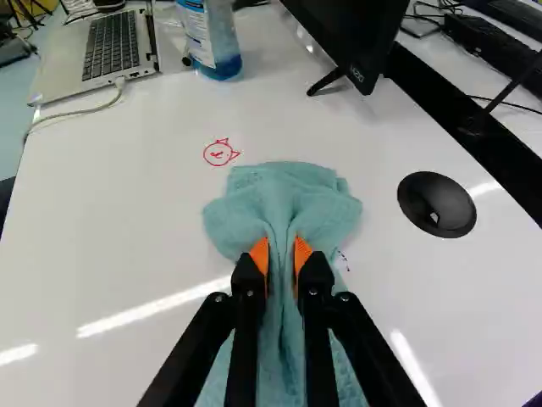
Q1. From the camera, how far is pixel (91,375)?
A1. 166 millimetres

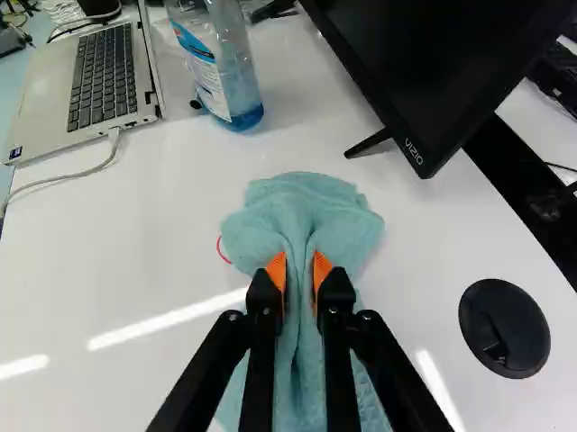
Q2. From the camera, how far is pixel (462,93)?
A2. 158 millimetres

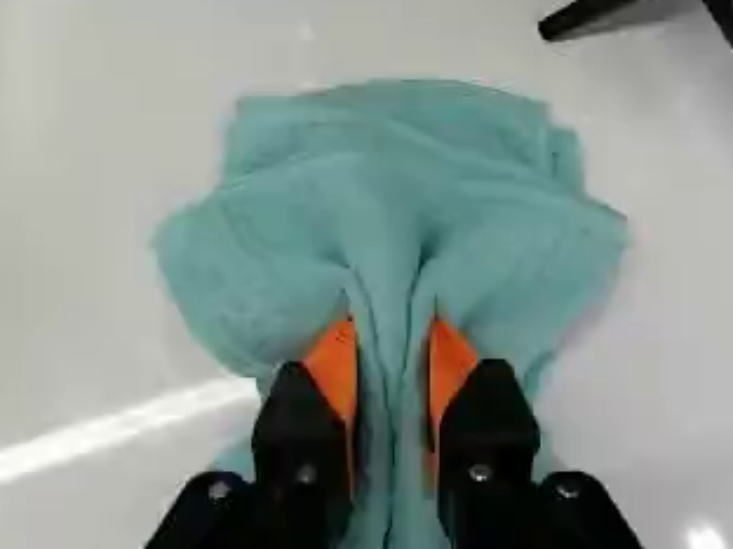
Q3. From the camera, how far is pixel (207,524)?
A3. 119 millimetres

